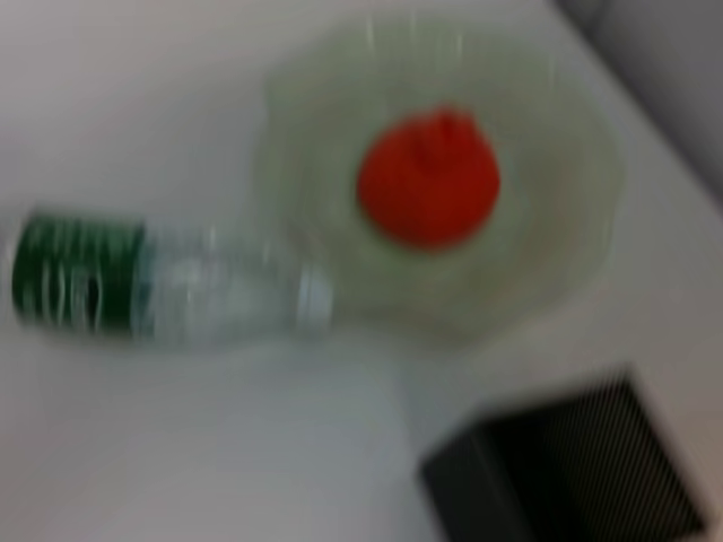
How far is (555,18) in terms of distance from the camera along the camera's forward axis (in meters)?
0.572

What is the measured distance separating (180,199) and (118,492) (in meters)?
0.176

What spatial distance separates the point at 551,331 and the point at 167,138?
0.895 ft

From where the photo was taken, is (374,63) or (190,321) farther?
(374,63)

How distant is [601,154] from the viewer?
500 millimetres

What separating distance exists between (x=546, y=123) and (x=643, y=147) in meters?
0.080

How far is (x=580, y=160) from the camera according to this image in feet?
1.600

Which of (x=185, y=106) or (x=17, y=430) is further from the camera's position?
(x=185, y=106)

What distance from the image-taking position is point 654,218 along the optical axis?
1.588 feet

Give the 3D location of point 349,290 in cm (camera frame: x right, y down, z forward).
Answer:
(-1.2, 1.1, 40.8)

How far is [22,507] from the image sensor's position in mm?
327

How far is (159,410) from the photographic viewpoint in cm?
35.9

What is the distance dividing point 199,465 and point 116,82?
0.264 metres

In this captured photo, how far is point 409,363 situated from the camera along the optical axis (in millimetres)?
394

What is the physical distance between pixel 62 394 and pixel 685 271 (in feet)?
1.285

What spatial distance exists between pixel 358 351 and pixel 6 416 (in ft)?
0.603

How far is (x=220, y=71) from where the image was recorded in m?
0.481

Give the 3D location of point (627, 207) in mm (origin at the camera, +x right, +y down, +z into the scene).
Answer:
(181, -46, 484)

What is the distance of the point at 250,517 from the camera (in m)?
0.340

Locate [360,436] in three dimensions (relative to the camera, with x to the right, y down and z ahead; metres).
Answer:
(-0.004, 0.088, 0.368)

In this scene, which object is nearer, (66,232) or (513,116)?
(66,232)
